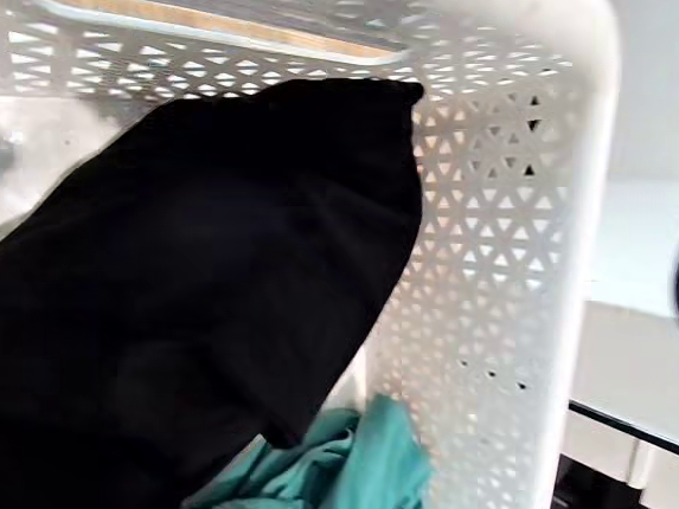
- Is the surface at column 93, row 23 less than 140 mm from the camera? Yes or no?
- Yes.
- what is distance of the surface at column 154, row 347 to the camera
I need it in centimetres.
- 8.4 cm.
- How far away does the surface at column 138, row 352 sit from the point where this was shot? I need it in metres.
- I'd estimate 0.082 m.
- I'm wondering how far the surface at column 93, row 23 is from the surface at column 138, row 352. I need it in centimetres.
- Best guess: 9.2 cm.
